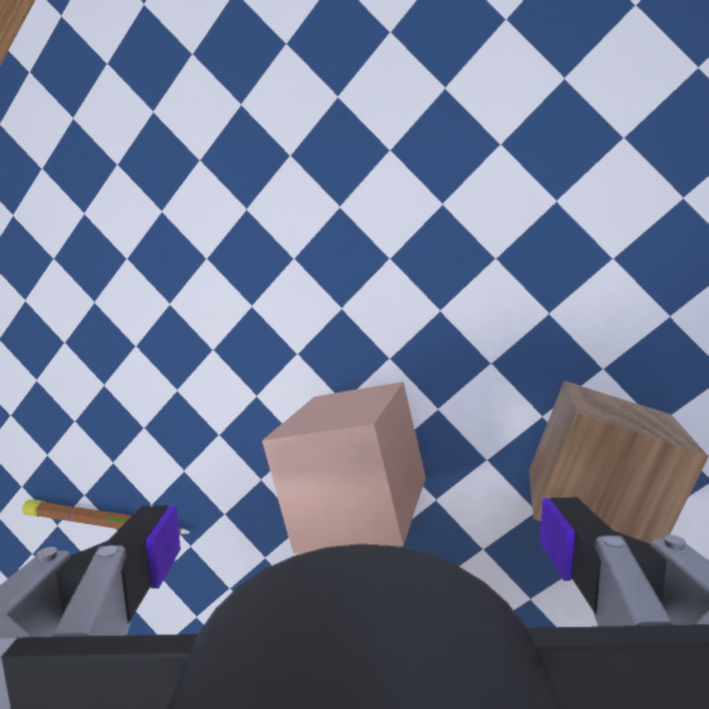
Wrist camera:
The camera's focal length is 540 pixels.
Query: How much more distant than the block at pixel (347, 469) is the pencil at pixel (77, 514)?
Result: Estimated 0.100m.
Query: Looking at this photo, what's the depth of pixel (324, 141)?
Result: About 0.217m from the camera.
Query: Give me the direct distance from the pencil at pixel (77, 514) to the block at pixel (347, 469).
Result: Looks like 0.179m.
